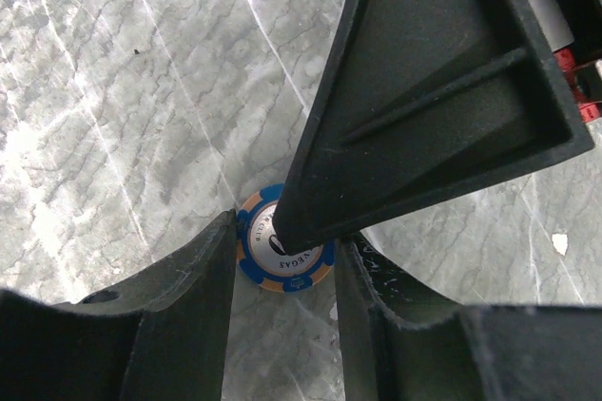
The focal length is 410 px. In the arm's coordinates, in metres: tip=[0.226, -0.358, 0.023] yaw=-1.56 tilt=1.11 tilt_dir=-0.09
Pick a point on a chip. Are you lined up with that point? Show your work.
Chip: pixel (284, 273)
Spot straight below the gripper: (288, 223)
Error right in the picture ≈ 0.000 m
Error up in the picture ≈ -0.018 m
Picture right, in the arm's axes = (cos(yaw), sin(yaw)) = (cos(-1.56), sin(-1.56)) = (0.011, -1.000)
Picture up, in the arm's axes = (-sin(yaw), cos(yaw)) = (1.000, 0.011)
Move = error right × picture right + error up × picture up = 0.000 × (0.011, -1.000) + (-0.018) × (1.000, 0.011) = (-0.018, 0.000) m
Goal = tip + move = (0.226, -0.358) + (-0.018, 0.000) = (0.208, -0.358) m
Length of the move = √((-0.018)² + 0.000²) = 0.018 m
Lined up (within 0.02 m)? 0.018 < 0.02, so yes
